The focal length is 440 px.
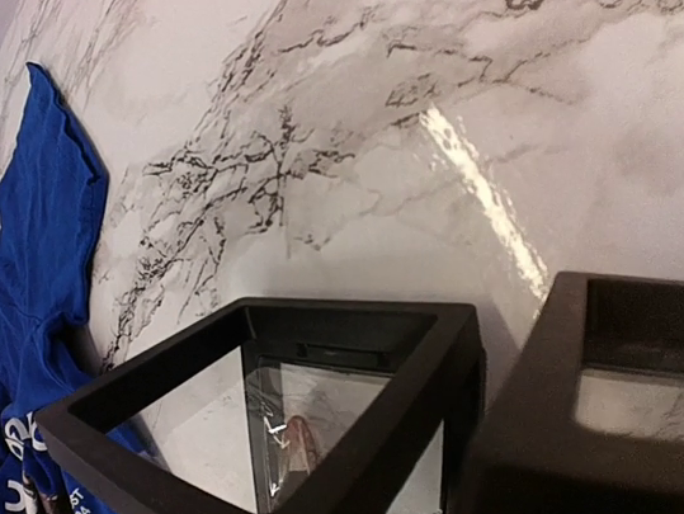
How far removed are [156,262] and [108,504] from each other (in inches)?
4.47

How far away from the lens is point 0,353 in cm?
31.3

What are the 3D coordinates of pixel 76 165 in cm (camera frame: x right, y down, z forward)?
(-13.4, -4.7, 19.1)

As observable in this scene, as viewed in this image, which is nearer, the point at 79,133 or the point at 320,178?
the point at 320,178

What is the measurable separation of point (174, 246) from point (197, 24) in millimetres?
87

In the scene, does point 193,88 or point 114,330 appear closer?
point 193,88

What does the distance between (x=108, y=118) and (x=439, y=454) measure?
19.7cm

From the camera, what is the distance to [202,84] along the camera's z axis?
0.14 metres

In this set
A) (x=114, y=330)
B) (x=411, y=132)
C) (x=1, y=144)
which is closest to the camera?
(x=411, y=132)

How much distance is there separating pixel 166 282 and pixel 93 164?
0.08 metres

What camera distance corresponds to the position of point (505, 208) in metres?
0.09

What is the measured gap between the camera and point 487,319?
9.6cm

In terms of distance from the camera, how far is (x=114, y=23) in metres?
0.18

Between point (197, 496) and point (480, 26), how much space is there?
11.1cm

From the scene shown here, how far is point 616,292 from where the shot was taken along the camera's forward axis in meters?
0.07

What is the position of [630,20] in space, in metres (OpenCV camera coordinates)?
(0.065, -0.052, 0.073)

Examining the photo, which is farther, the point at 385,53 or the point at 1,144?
the point at 1,144

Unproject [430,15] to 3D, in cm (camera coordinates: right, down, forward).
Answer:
(2.3, -6.1, 9.8)

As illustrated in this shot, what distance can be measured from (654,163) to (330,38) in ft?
0.29

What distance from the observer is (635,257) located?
0.08m

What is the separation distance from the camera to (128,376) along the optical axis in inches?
3.44

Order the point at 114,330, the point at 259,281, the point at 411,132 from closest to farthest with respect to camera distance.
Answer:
1. the point at 411,132
2. the point at 259,281
3. the point at 114,330

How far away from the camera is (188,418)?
0.506 ft
